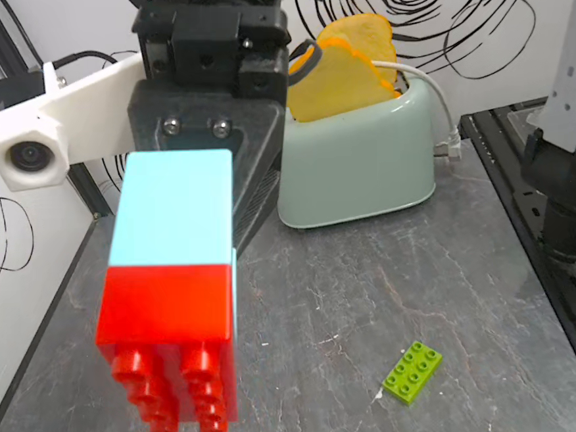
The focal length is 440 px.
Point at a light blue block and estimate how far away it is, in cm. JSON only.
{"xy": [172, 229], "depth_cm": 11.4}
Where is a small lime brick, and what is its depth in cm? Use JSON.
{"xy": [409, 377], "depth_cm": 46.4}
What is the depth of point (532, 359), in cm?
44.4
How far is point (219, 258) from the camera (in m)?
0.108
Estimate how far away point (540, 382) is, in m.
0.428
